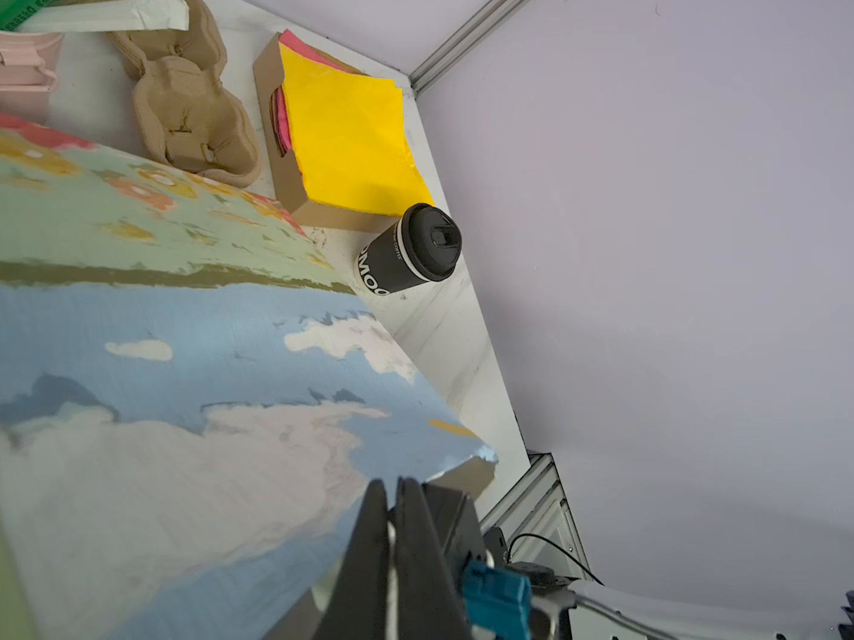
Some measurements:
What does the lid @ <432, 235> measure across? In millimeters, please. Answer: Around 82 mm
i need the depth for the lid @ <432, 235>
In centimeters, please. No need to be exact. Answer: Around 46 cm
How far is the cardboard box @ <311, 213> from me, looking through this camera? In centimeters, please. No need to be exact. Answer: Around 46 cm
